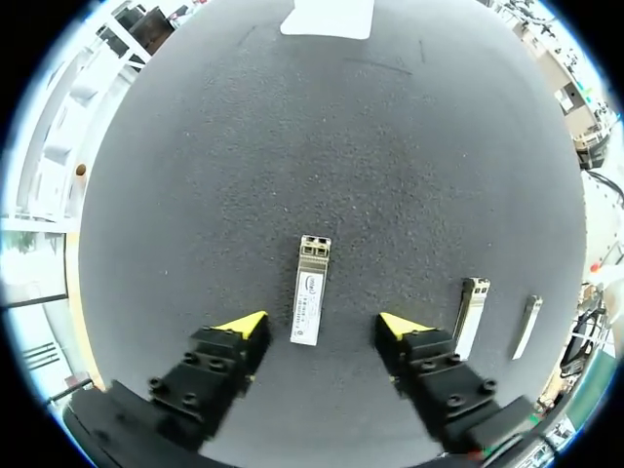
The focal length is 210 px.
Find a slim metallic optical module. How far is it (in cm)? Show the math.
Position in the image: (315, 248)
Opposite edges: (296, 289), (323, 292)
Size in the image = sqrt((323 - 296)^2 + (292 - 289)^2) = 27 px
True size ≈ 1.4 cm
Distance = focal length * true size / size in the image = 210 * 1.4 / 27 = 10.9 cm
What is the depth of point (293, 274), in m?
0.10
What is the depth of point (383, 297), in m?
0.10
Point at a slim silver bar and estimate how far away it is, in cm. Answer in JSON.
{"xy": [475, 290], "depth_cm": 9.5}
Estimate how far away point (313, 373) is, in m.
0.10
